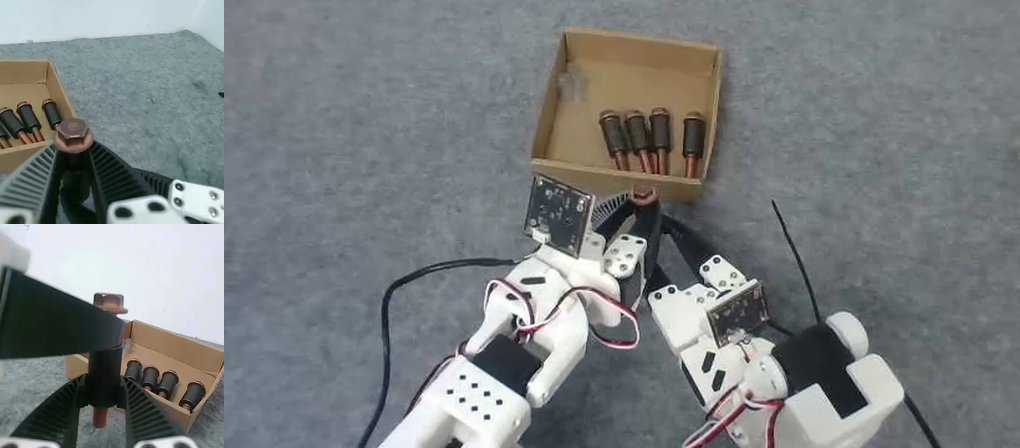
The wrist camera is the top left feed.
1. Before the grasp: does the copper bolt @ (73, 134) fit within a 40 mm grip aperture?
Yes.
